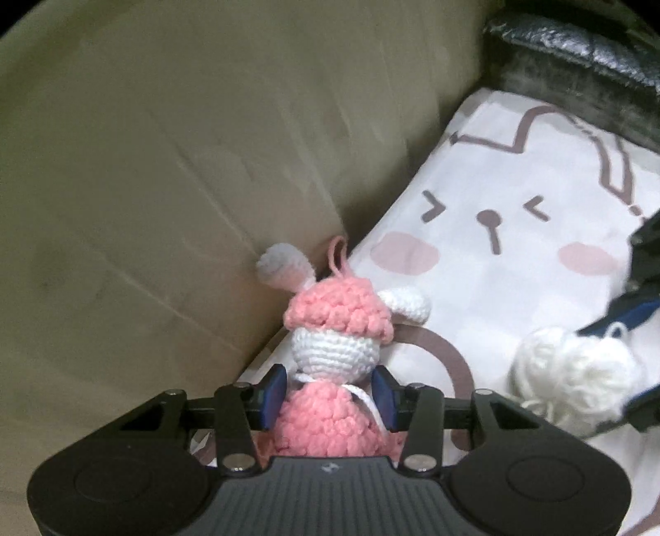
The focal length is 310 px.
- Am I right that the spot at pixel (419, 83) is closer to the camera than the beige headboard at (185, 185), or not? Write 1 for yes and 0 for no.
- 0
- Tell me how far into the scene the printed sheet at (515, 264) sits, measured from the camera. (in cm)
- Somewhere near 16.6 centimetres.
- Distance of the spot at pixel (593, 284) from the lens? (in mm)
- Around 139 millimetres.
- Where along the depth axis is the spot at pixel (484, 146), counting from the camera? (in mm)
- It's roughly 214 millimetres from the lens.
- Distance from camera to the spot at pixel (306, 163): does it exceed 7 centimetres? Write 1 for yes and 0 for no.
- 1
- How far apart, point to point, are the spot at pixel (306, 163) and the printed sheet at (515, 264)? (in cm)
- It's about 13.8 centimetres.
